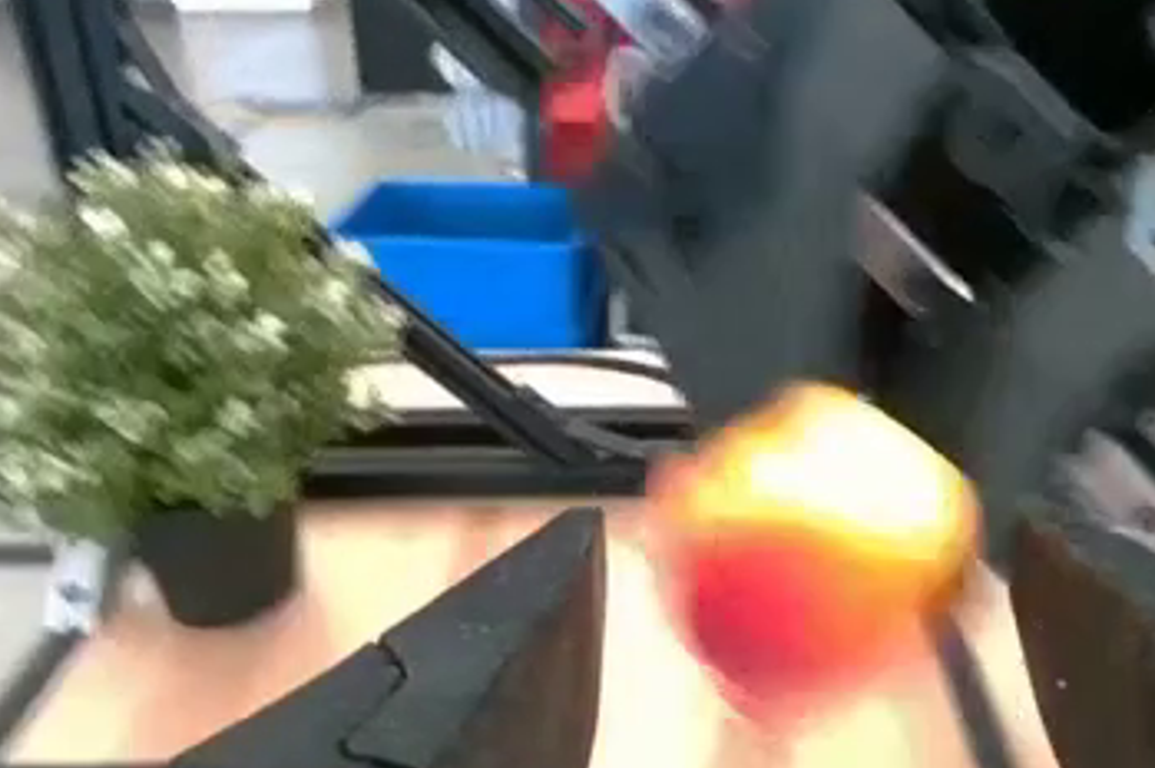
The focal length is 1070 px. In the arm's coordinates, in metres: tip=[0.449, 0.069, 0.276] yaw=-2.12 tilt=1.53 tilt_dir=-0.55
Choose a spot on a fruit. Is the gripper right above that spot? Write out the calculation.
Fruit: pixel (819, 534)
Going straight down, the gripper lands at: (804, 548)
Offset right in the picture ≈ 0.001 m
Offset up in the picture ≈ -0.008 m
Picture right, in the arm's axes = (cos(yaw), sin(yaw)) = (cos(-2.12), sin(-2.12)) = (-0.522, -0.853)
Picture up, in the arm's axes = (-sin(yaw), cos(yaw)) = (0.853, -0.522)
Move = offset right × picture right + offset up × picture up = 0.001 × (-0.522, -0.853) + (-0.008) × (0.853, -0.522) = (-0.007, 0.003) m
Goal = tip + move = (0.449, 0.069) + (-0.007, 0.003) = (0.442, 0.072) m
Length of the move = √((-0.007)² + 0.003²) = 0.008 m
Lined up (within 0.02 m)? 0.008 < 0.02, so yes
